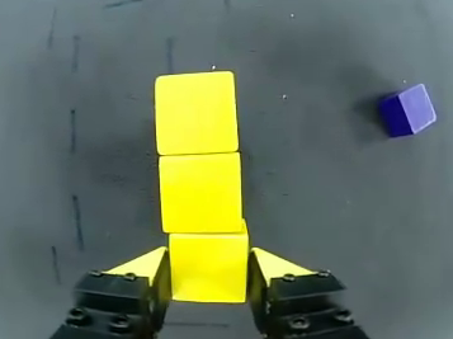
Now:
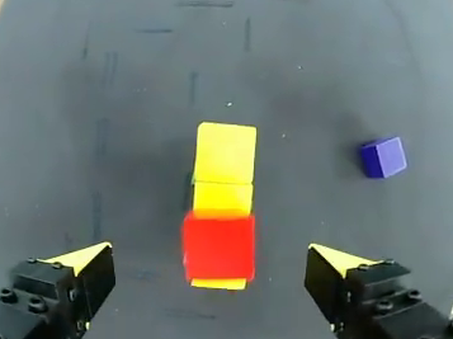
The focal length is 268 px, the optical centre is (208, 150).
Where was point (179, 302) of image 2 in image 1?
[184, 310]
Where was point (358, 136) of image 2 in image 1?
[373, 89]
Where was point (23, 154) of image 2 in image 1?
[0, 161]
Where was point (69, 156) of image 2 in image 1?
[43, 156]
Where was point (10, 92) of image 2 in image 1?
out of view
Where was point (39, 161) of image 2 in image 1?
[16, 166]
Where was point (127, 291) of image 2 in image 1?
hidden
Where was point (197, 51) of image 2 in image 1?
[169, 15]
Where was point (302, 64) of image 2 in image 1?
[294, 12]
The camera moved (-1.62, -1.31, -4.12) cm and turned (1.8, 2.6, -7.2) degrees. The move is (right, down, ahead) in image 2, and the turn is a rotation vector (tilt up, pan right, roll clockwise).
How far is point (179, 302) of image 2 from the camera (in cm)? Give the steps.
Match in image 1: (184, 310)
Lens distortion: too large to triangulate
Depth by eye ≈ 22.1 cm
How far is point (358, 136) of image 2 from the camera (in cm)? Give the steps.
Match in image 1: (373, 89)
Lens distortion: too large to triangulate
Depth by eye ≈ 22.5 cm
